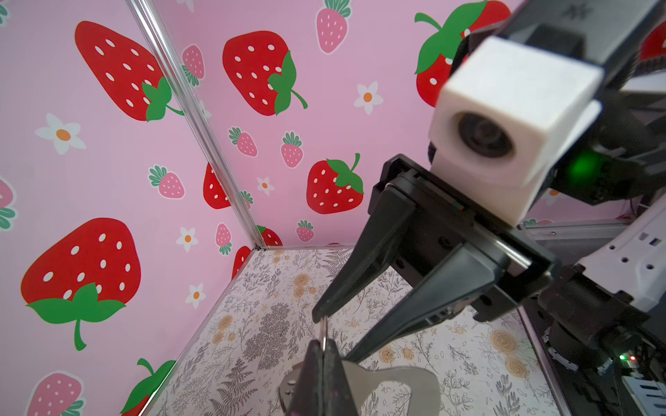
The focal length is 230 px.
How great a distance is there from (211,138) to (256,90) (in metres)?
0.211

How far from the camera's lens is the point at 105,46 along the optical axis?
1.597 feet

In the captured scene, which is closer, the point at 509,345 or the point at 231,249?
the point at 509,345

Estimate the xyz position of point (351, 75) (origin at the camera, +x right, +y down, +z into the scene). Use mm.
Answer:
(62, -291, 505)

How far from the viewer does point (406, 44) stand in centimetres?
45.1

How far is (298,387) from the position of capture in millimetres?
69

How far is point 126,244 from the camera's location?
50.2cm

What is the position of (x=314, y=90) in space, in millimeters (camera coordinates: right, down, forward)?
(-20, -279, 542)

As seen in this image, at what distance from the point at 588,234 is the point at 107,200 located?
1051mm

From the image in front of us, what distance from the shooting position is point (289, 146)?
0.641 meters

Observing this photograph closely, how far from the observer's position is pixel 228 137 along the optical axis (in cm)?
68.2

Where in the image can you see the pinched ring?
[323,333]

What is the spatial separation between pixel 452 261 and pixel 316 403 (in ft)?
0.283

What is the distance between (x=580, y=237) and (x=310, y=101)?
27.13 inches

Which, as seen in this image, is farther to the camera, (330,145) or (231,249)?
(231,249)

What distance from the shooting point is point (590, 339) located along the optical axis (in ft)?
0.954

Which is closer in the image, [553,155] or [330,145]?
[553,155]

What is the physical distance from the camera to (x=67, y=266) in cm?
41.5
